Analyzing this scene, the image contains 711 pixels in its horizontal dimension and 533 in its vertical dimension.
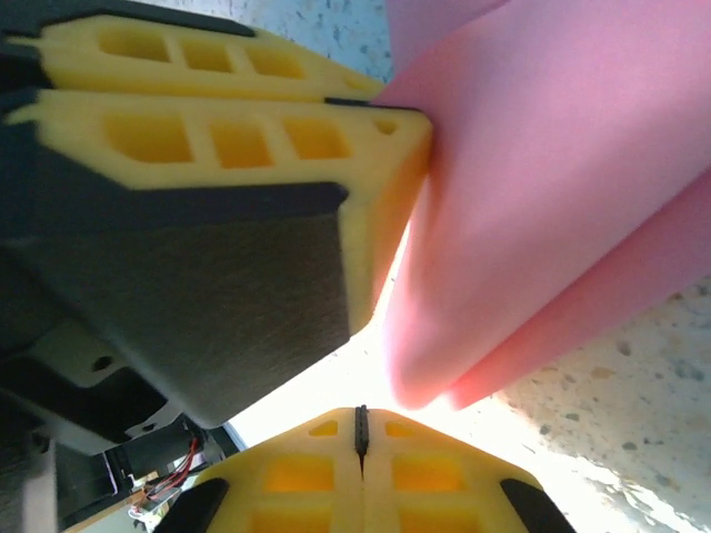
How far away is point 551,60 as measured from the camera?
62 millimetres

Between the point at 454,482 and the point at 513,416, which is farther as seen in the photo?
the point at 513,416

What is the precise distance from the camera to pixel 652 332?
0.066 meters

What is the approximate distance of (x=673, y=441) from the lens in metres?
0.068

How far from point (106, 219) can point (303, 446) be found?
0.048 m

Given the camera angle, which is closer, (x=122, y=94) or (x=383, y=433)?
(x=122, y=94)

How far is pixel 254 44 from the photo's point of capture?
78 millimetres

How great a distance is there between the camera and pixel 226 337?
0.206 feet

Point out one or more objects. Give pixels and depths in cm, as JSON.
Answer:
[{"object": "sheet", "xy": [556, 167], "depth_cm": 6.4}]

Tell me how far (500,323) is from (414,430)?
2.5cm

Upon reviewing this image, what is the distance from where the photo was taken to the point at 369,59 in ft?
0.317

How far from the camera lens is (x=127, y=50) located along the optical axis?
7.0cm

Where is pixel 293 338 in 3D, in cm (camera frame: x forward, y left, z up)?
(7.2, 1.0, -1.1)

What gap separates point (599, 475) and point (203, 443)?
37.4cm

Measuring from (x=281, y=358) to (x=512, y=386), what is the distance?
50 mm

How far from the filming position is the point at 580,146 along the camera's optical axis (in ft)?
0.201

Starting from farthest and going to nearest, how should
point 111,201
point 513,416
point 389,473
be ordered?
point 513,416 > point 389,473 > point 111,201

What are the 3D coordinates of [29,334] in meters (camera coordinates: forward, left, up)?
(0.053, 0.041, -0.008)
